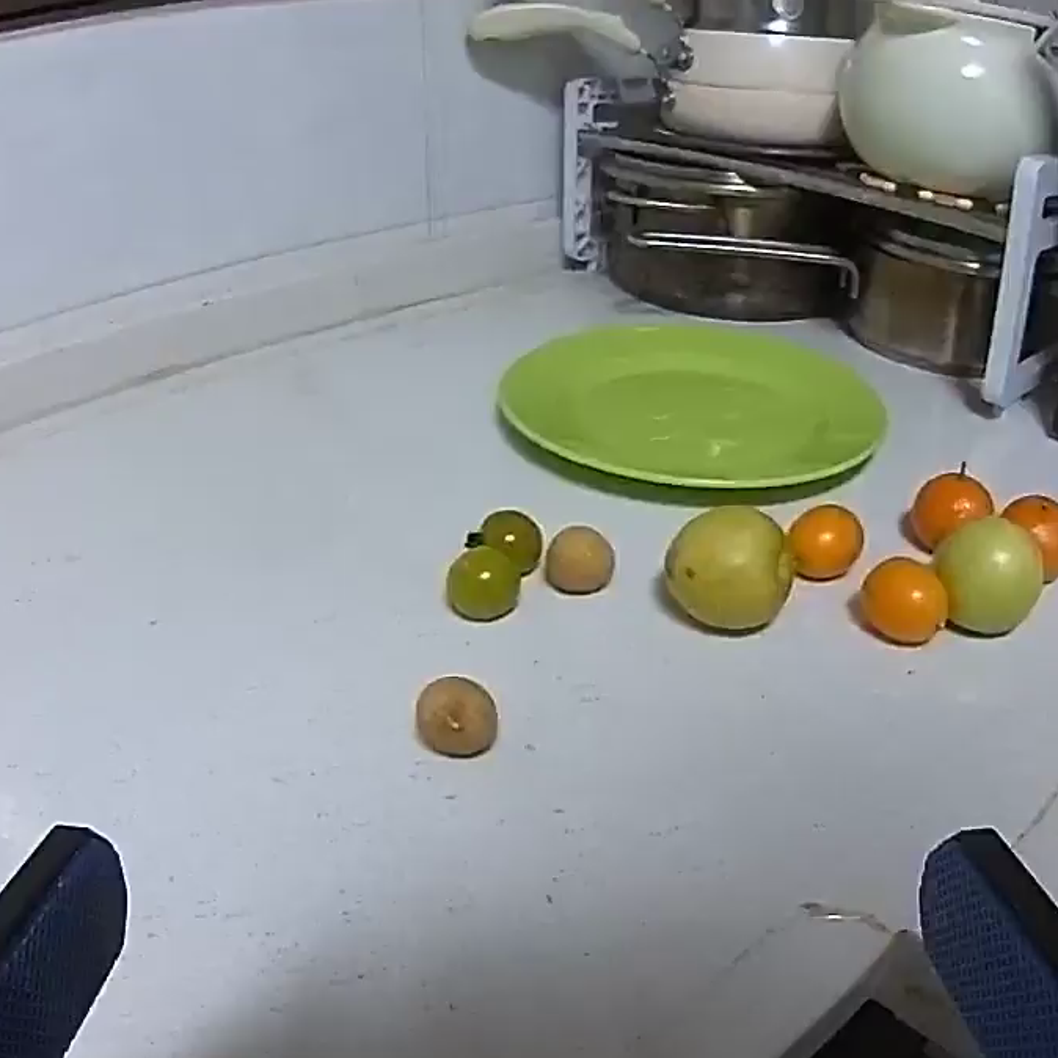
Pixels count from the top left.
Operator: Which is more close to camera, the green plate or the large yellow-green fruit seen at (730, 567)?
Robot: The large yellow-green fruit
Operator: Can you estimate how wide the large yellow-green fruit seen at (730, 567) actually is?
Robot: 5.1 cm
Operator: how far between the green plate seen at (669, 405) and the large yellow-green fruit seen at (730, 567)
Robot: 22.1 cm
